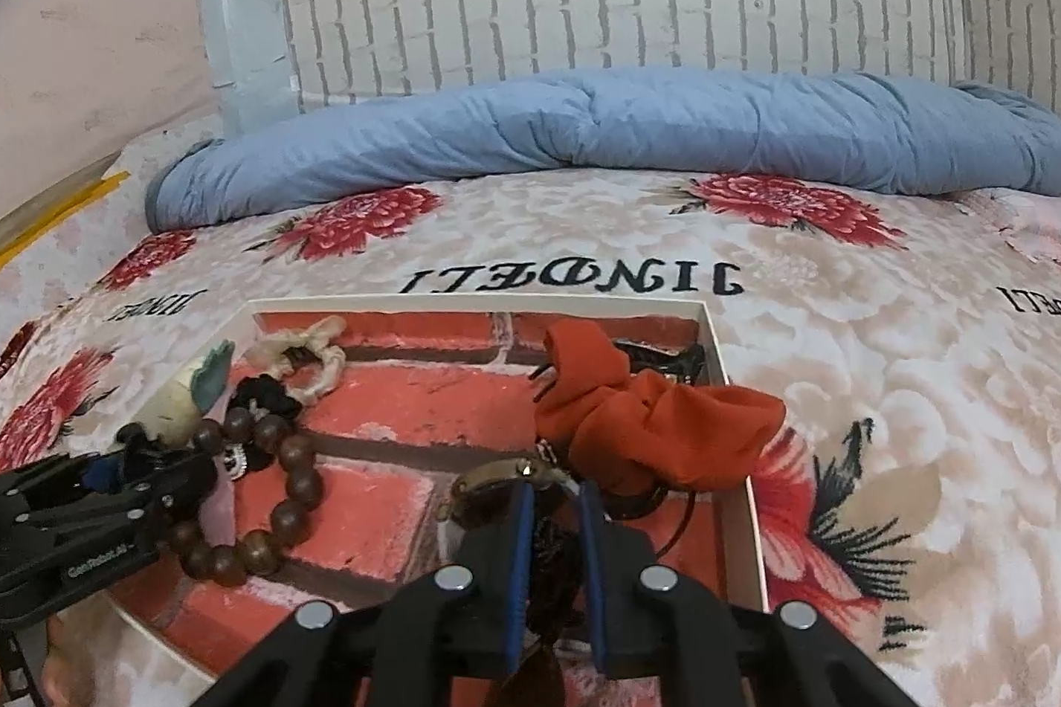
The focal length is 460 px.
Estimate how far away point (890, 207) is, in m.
0.492
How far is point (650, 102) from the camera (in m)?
0.579
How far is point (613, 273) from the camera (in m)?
0.350
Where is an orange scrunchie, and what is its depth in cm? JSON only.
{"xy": [627, 432], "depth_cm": 13.7}
